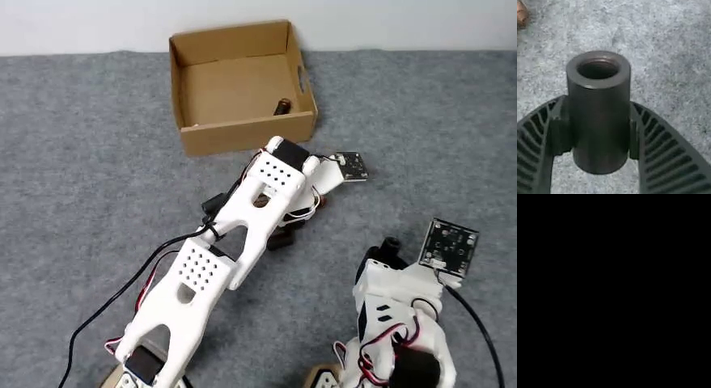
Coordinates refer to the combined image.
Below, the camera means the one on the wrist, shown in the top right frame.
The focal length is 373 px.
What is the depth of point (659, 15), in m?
0.258
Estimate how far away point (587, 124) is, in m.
0.115
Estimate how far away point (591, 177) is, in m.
0.220
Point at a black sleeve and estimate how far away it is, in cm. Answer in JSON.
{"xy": [598, 89], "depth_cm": 10.8}
